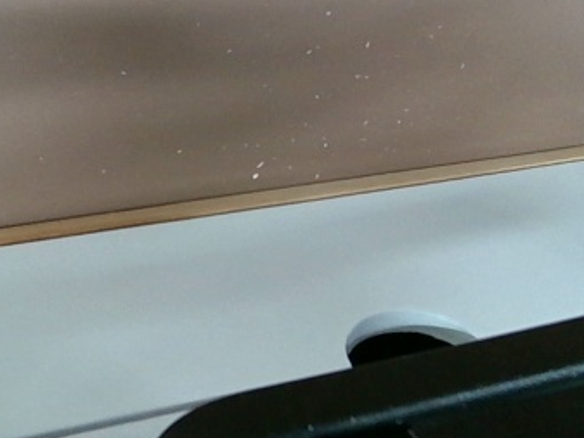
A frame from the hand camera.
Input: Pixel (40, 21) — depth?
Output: 8.8 in.
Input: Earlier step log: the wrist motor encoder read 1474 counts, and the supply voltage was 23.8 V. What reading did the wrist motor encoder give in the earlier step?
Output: The wrist motor encoder read 1474 counts.
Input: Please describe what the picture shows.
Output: The picture shows a brown surface scattered with white specks, a narrow tan strip along its edge, a pale surface with a dark opening, and a black object in the foreground.
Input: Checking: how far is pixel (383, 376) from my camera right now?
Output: 4.8 in.
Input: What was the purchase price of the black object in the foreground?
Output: The photo cannot show that.
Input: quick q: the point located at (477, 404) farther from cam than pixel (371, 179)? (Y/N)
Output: N.
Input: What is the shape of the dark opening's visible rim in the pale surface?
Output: The visible rim is curved, like part of a circle or an oval.
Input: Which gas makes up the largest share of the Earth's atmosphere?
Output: Nitrogen.
